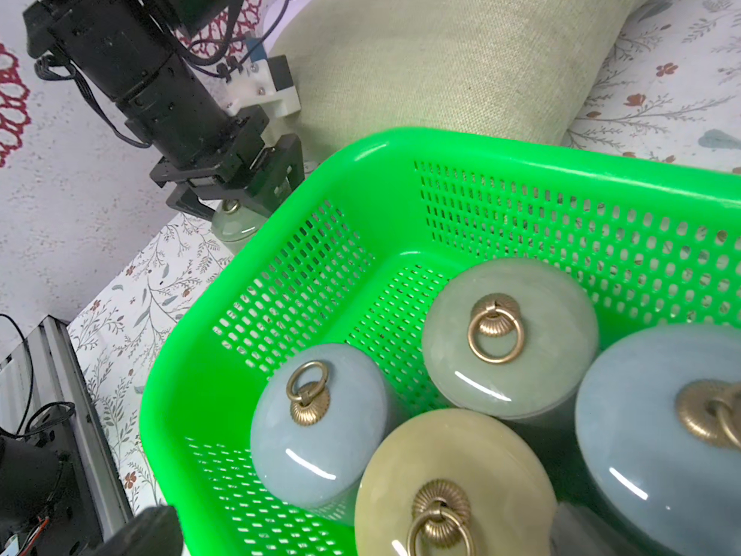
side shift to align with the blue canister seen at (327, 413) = 2.0 cm left.
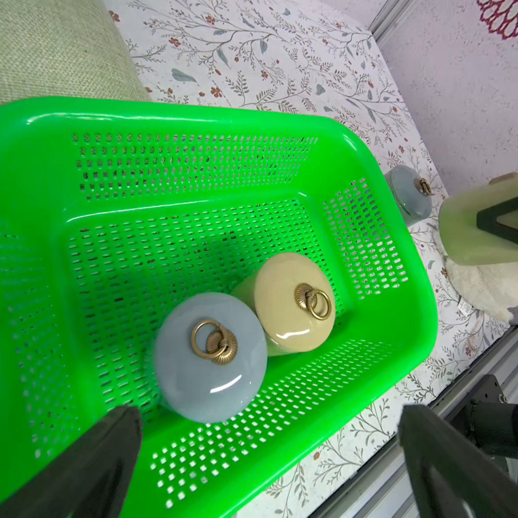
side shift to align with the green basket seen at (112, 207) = 15.6 cm left.
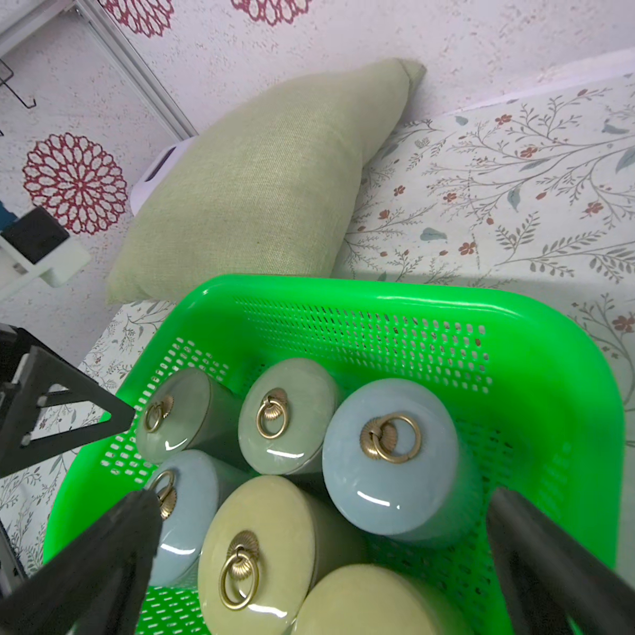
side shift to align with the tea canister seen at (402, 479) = 3.9 cm right.
